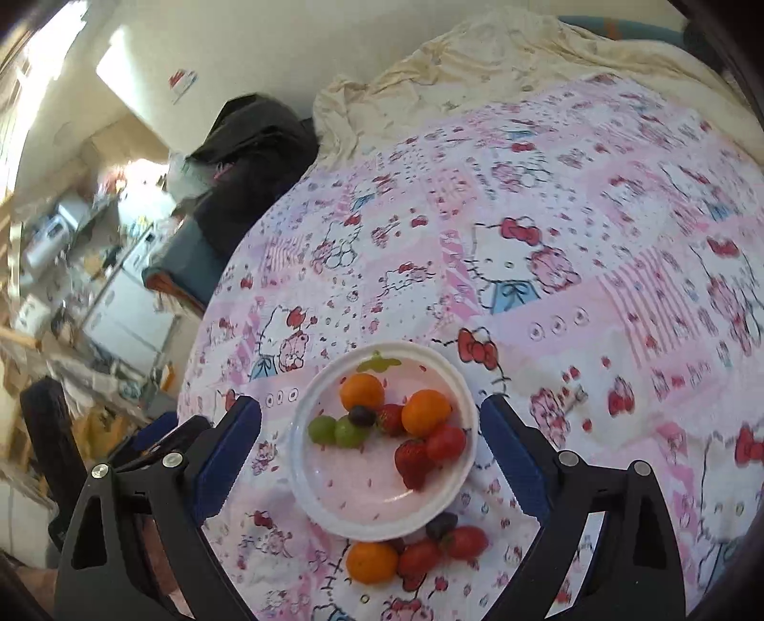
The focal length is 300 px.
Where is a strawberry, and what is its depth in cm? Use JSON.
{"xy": [388, 417], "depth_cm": 25.3}
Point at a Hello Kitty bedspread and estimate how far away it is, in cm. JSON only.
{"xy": [571, 242], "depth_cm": 25.1}
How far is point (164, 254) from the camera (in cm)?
49.0
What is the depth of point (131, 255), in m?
2.023
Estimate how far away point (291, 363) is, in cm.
35.8
